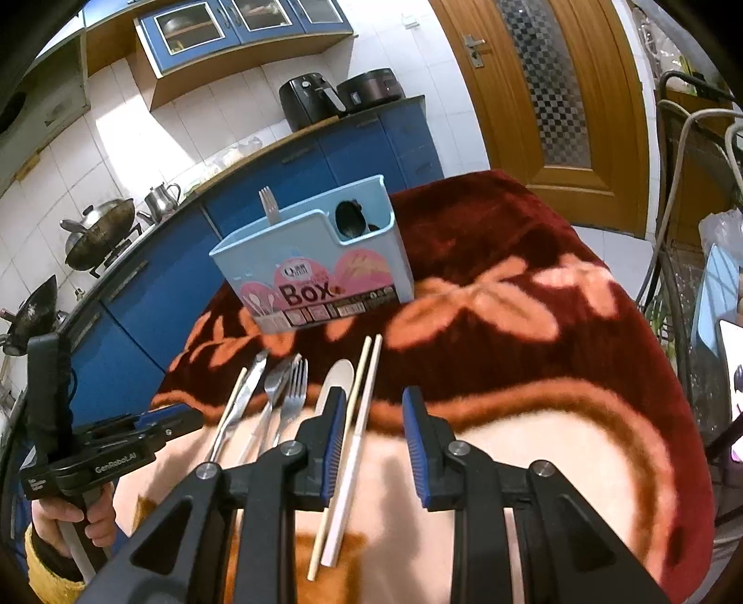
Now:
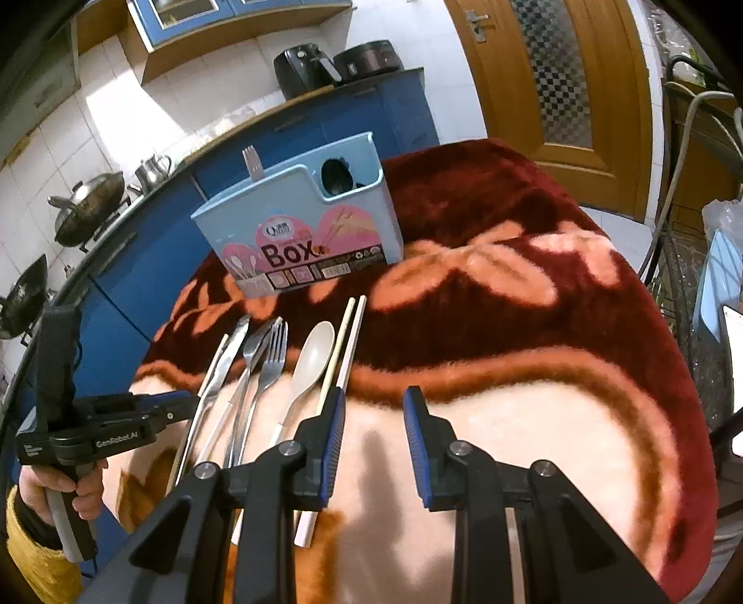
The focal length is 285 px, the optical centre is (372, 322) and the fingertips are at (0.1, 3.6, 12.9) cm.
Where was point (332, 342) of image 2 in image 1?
[352, 379]
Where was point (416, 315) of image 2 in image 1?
[429, 352]
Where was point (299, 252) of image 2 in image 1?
[316, 292]
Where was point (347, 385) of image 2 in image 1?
[368, 419]
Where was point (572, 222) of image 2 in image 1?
[573, 255]
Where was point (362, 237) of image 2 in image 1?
[376, 278]
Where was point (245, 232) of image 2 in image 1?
[263, 271]
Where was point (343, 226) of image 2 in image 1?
[358, 269]
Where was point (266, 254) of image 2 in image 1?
[284, 293]
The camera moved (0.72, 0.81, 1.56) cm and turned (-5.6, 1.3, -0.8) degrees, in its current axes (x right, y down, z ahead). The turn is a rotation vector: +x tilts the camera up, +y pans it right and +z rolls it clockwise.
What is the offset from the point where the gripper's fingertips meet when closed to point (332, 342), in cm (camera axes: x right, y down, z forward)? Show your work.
Same point in image 1: (352, 379)
Lens distortion: small
With the camera's turn undone = (352, 379) rotated by (5.6, -1.3, 0.8) degrees = (345, 350)
Parallax in x = 345 - 332 = 13 px
Pixels from centre = 345 - 372 = -27 px
Depth = (focal length * move right - pixels from centre * move ahead) / parallax = (285 * 0.72 - (-27) * 1.56) / 13 = (205.2 - (-42.12)) / 13 = 247.32 / 13 = 19.0 cm
Right of the camera = (x - centre x) * depth / focal length = (332 - 372) * 19.0 / 285 = -2.7 cm
Down from the camera = (y - centre y) * depth / focal length = (342 - 322) * 19.0 / 285 = 1.3 cm
From the fingertips = (right, down, depth) - fingertips = (-2.7, 1.3, 19.0) - (0.1, 3.6, 12.9) = (-2.8, -2.3, 6.1) cm
Is that point where the fingertips would close? no
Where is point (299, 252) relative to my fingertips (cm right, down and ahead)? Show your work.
Same point in image 1: (316, 292)
Lens distortion: too large to triangulate
Estimated depth: about 24.7 cm
Right of the camera: about -6.6 cm
Down from the camera: about -6.3 cm
From the fingertips = (right, down, depth) - fingertips = (-6.6, -6.3, 24.7) - (0.1, 3.6, 12.9) = (-6.7, -9.9, 11.8) cm
Is that point where the fingertips would close? no
